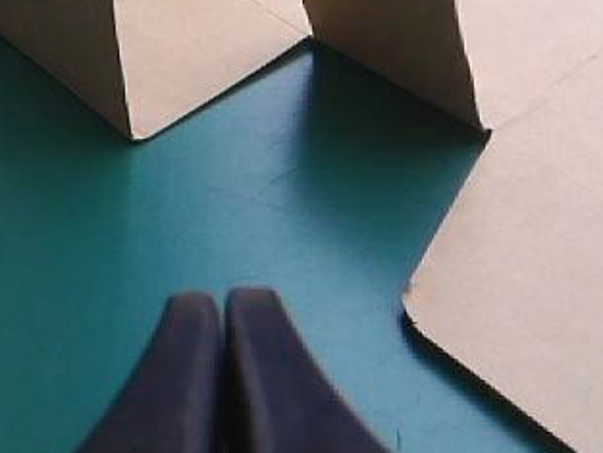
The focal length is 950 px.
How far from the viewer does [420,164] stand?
0.367m

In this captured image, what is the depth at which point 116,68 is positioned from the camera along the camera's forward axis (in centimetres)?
34.5

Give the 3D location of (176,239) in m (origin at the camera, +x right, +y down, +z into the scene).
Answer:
(-0.045, 0.005, 0.340)

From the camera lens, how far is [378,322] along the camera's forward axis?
31.9 centimetres

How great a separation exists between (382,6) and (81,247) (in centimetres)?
14.3

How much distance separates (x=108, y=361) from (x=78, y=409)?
0.061ft

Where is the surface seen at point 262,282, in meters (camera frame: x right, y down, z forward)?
(-0.013, 0.019, 0.327)

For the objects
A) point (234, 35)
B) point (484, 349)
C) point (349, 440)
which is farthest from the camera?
point (234, 35)

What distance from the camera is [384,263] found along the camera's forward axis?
33.5cm

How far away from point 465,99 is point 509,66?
48 millimetres

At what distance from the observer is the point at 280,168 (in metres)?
0.365

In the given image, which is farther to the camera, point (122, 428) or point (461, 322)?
point (461, 322)

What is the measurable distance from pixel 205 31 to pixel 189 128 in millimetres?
63

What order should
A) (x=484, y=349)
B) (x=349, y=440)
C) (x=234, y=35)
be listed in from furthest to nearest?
(x=234, y=35) > (x=484, y=349) > (x=349, y=440)

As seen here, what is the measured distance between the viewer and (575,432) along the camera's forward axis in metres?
0.292

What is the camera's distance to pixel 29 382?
299 mm

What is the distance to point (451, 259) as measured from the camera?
335 millimetres

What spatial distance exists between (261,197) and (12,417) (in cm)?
11.8

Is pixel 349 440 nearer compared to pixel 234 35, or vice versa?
pixel 349 440

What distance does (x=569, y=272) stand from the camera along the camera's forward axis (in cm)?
33.2

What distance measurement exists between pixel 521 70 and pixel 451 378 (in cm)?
15.6

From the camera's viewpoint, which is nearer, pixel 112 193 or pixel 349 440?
pixel 349 440

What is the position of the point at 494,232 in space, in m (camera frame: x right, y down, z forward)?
(0.067, 0.001, 0.343)
